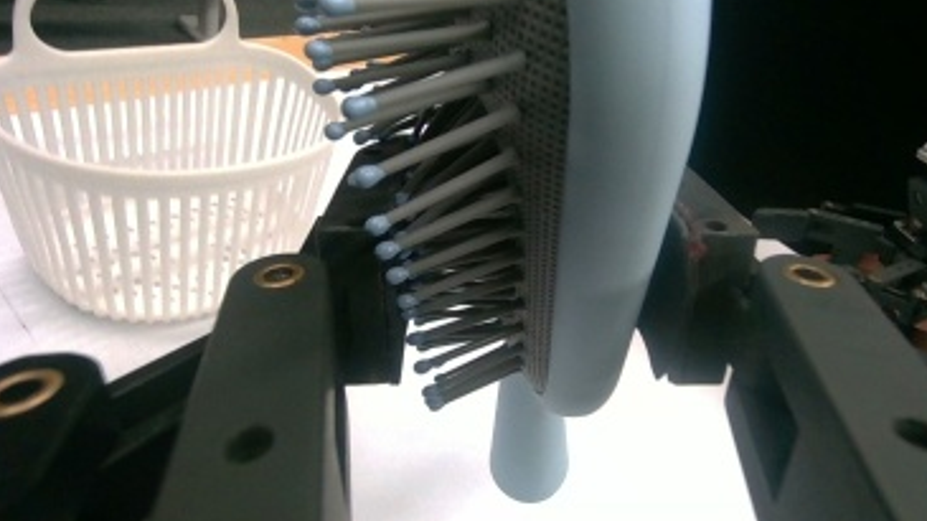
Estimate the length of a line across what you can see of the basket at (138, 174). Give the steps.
Real size: about 13.4 cm
Edge pixels: (23, 249), (237, 35)
Size in the image = sqrt((237 - 23)^2 + (249 - 35)^2) = 303 px
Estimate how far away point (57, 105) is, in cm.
23.5
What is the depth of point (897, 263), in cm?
35.1
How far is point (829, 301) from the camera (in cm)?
7.2
